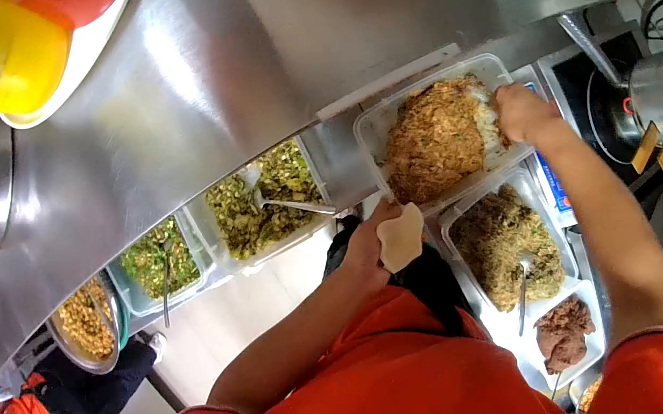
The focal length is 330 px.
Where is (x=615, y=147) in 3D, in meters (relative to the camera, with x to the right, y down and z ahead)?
(0.552, -0.118, 0.469)

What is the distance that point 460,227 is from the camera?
599 mm

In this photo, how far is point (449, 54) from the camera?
15.4 cm

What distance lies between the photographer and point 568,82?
1.550 ft

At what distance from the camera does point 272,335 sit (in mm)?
410

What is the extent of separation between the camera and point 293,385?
359 mm

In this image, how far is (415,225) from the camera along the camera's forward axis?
18.87 inches

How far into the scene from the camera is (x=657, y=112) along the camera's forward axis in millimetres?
346

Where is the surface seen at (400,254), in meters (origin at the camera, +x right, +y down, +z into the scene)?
(0.104, 0.073, 0.493)

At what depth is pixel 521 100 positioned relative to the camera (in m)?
0.371

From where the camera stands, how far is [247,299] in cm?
149.3
